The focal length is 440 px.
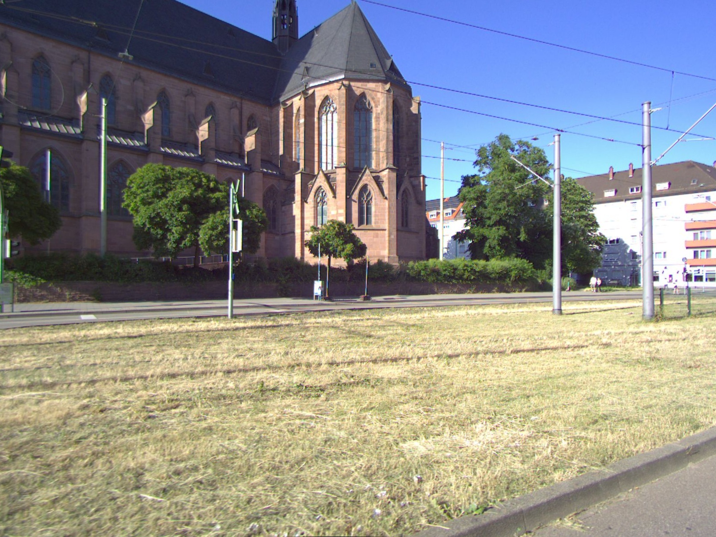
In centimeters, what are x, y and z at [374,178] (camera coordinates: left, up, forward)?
(-158, 851, 4343)

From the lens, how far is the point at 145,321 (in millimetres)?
13347

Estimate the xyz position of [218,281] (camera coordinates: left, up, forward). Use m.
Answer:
(9.22, -0.85, 28.71)

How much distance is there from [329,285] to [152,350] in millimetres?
24896

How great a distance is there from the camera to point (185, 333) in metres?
10.8

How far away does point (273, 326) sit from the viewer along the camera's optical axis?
12253 mm

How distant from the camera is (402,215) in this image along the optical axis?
148ft

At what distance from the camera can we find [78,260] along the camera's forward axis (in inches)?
967

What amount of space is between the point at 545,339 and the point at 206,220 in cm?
2058

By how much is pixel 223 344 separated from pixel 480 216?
155 ft

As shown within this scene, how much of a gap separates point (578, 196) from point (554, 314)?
60404 mm

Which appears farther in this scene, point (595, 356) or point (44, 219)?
point (44, 219)

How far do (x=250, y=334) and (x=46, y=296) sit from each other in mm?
19199

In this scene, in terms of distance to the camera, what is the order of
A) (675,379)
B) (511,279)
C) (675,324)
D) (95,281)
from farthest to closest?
(511,279)
(95,281)
(675,324)
(675,379)

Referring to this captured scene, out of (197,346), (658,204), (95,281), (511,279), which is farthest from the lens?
(658,204)

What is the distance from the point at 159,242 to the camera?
25425 millimetres

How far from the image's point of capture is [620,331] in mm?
11243

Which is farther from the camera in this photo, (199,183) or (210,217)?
(199,183)

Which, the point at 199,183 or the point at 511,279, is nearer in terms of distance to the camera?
the point at 199,183

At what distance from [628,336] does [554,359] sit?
409 centimetres

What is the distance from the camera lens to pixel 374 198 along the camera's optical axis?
43103 millimetres

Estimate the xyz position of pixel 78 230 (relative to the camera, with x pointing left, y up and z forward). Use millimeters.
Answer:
(21634, 2850, 33235)

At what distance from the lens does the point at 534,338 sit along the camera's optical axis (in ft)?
32.5
